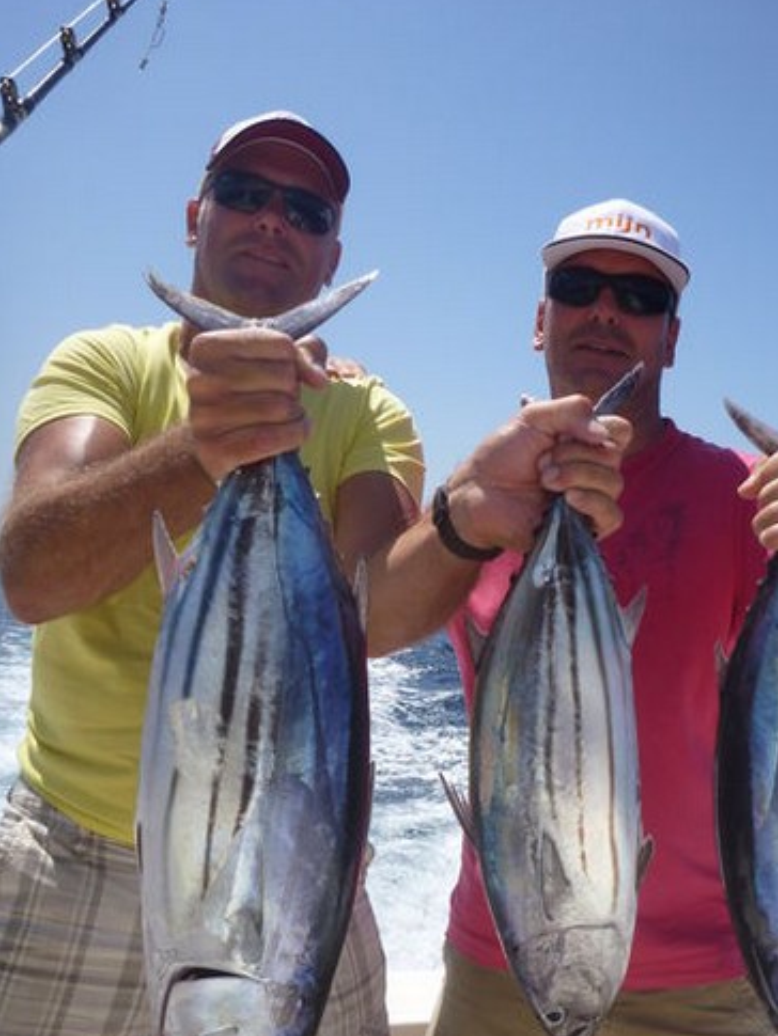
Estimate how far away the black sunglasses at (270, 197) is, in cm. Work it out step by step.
Opposite edges: (206, 181), (336, 221)
Actual size ≈ 15.5 cm
Size in the image = √((336 - 206)² + (221 - 181)²) = 136 px
Focal length ≈ 1090 px
Depth = focal length × actual size / size in the image = 1090 × 15.5 / 136 = 124.2 cm
